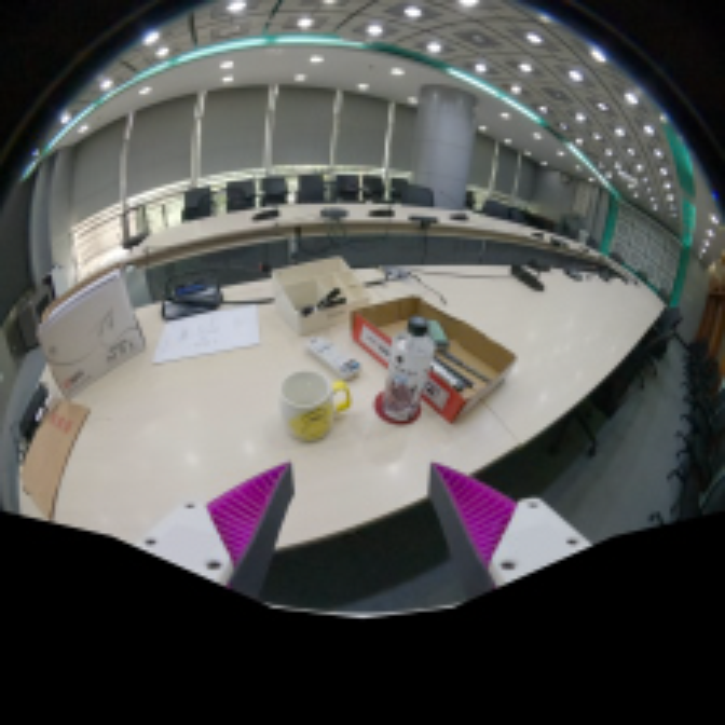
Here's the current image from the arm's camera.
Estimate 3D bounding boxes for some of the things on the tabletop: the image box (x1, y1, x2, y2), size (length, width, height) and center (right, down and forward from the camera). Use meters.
white and yellow mug: [282, 372, 353, 443]; [0.105, 0.090, 0.086]; [-0.076, 0.075, 0.457] m

